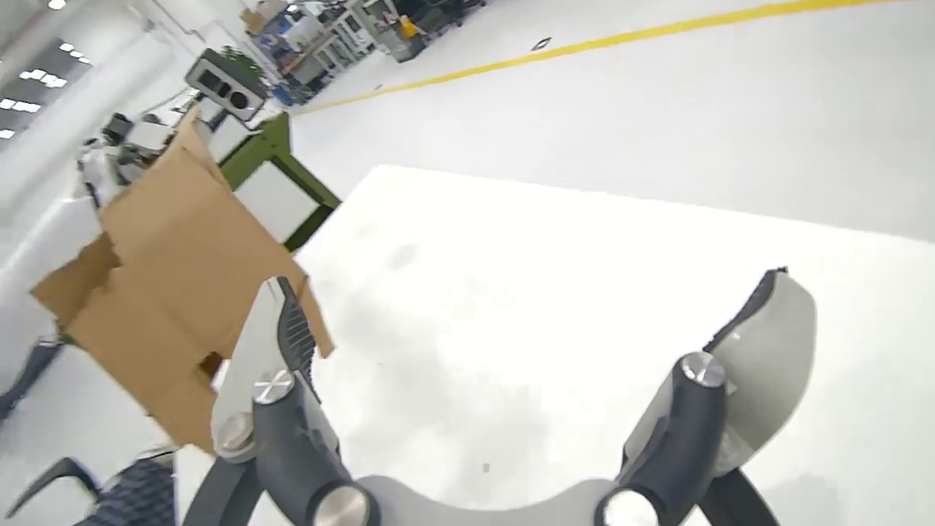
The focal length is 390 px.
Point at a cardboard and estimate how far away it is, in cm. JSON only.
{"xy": [159, 296], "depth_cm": 23.4}
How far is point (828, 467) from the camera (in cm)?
17.5
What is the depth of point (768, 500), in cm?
18.1
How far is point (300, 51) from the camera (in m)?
4.39
